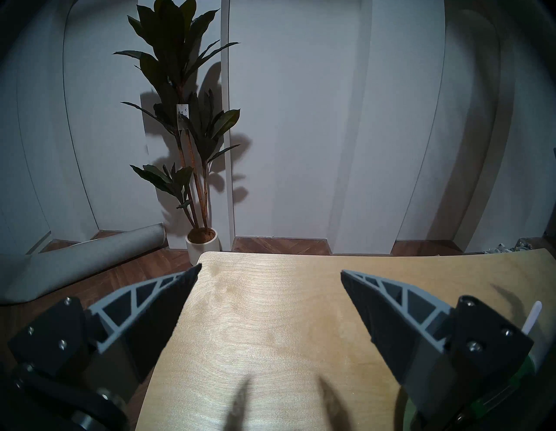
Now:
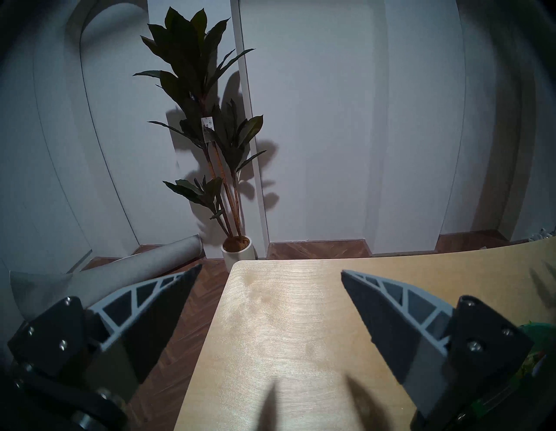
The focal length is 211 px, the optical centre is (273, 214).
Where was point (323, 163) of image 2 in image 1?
[294, 163]
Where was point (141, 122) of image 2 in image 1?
[114, 102]
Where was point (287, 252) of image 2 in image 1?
[251, 246]
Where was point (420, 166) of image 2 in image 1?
[383, 175]
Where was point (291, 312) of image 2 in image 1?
[254, 301]
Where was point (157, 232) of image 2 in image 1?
[118, 217]
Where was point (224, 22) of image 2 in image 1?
[213, 12]
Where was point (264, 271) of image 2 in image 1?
[231, 262]
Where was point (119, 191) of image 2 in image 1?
[83, 171]
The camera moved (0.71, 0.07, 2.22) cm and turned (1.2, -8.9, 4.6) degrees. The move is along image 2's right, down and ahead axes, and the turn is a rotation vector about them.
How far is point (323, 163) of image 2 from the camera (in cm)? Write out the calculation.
Match in image 1: (294, 163)
Lens distortion: small
Corrected for the turn = (294, 163) rotated by (-1.2, 8.9, -4.6) degrees = (324, 163)
Disparity in x = 324 - 323 = 1 px, too small to triangulate
Estimated depth: about 145.1 cm
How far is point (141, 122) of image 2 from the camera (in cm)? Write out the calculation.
Match in image 1: (114, 102)
Lens distortion: too large to triangulate
Estimated depth: about 140.5 cm
